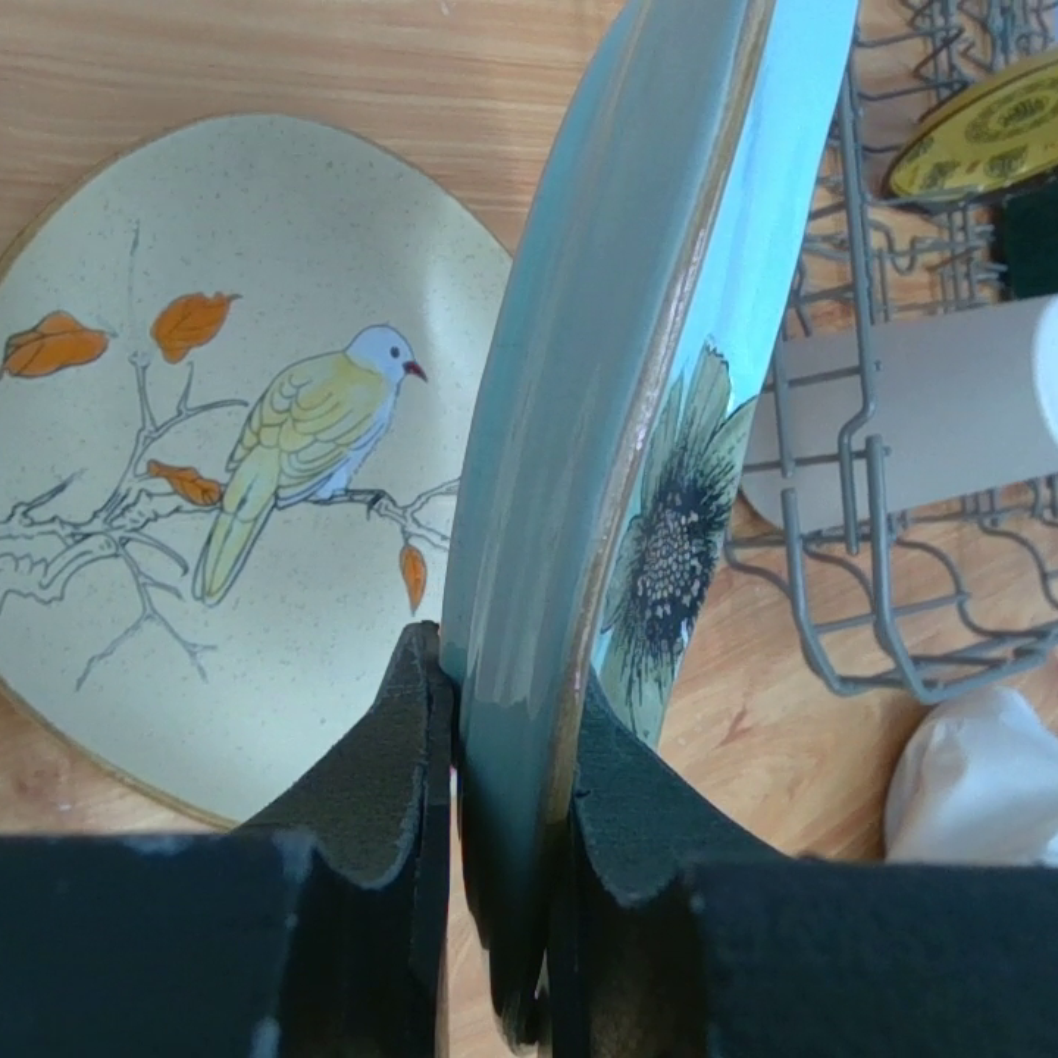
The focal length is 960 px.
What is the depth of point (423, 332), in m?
0.307
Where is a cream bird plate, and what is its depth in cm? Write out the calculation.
Location: (212, 376)
Endpoints: (23, 704), (416, 171)
Size in the image = sqrt((416 - 23)^2 + (704 - 171)^2) = 662 px
True size ≈ 18.4 cm
Depth = focal length * true size / size in the image = 960 * 18.4 / 662 = 26.7 cm
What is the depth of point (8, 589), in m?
0.219
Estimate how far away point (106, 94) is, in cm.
25.7
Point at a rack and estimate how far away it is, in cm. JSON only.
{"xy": [1021, 553], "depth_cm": 61.8}
